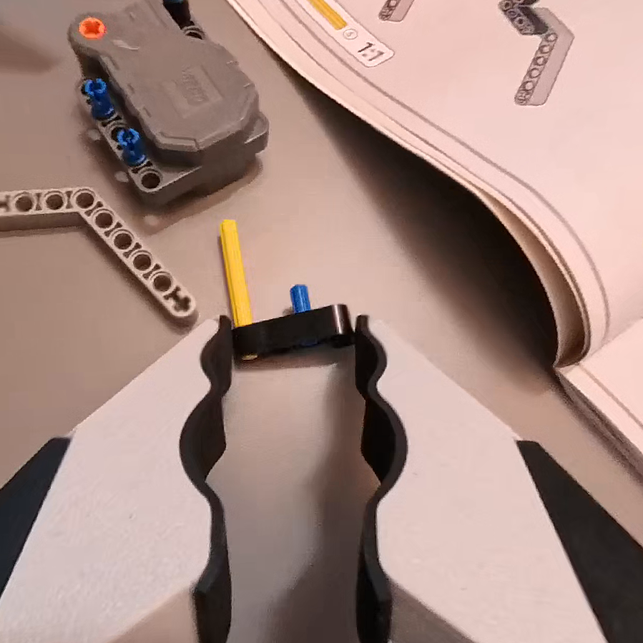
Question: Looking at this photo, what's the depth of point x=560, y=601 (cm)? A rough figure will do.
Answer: Approximately 7 cm

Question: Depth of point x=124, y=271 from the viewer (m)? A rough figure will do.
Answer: Approximately 0.16 m

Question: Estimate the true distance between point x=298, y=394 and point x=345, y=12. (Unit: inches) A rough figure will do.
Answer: Approximately 5 in

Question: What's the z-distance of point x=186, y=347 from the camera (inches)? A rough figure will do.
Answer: Approximately 5 in

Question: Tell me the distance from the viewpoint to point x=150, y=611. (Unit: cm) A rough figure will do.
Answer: Approximately 6 cm

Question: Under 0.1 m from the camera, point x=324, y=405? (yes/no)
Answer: No

